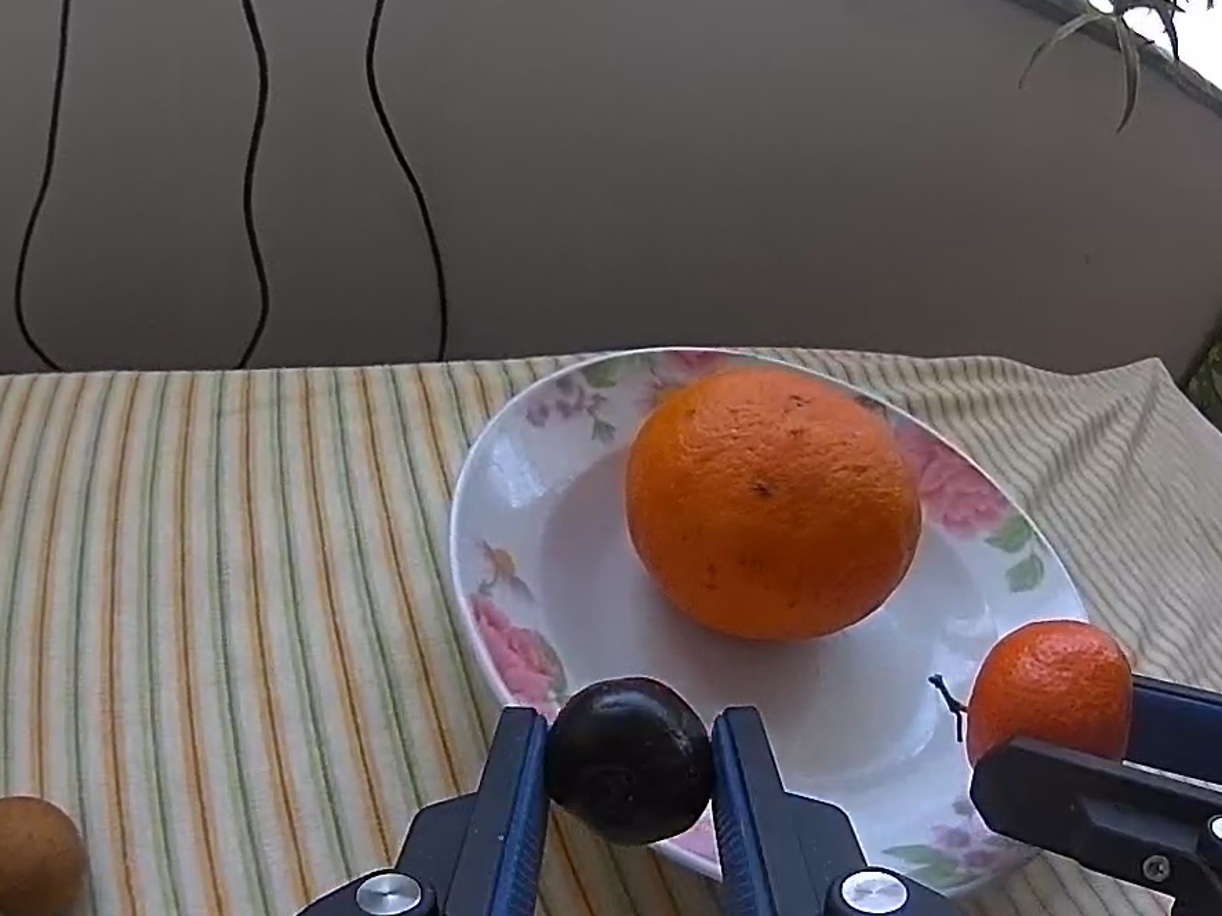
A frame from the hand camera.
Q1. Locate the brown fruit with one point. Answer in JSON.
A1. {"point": [24, 857]}

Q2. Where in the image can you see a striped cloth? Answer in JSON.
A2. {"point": [28, 564]}

